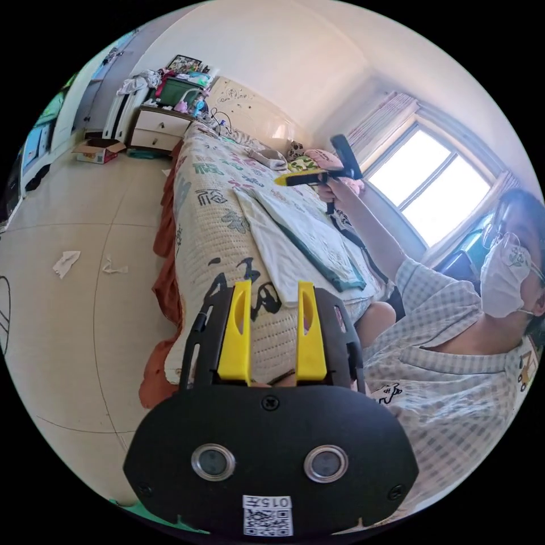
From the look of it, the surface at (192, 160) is 41.3 centimeters from the camera.
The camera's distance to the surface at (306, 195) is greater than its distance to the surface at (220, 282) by 75.0 centimeters.
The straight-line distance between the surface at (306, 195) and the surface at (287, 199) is 45.5 centimeters.
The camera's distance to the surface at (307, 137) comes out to 180.5 centimeters.
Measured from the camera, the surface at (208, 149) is 56.2 centimeters away.
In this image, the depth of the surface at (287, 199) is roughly 58.9 centimeters.
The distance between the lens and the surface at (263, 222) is 31.8 centimeters.
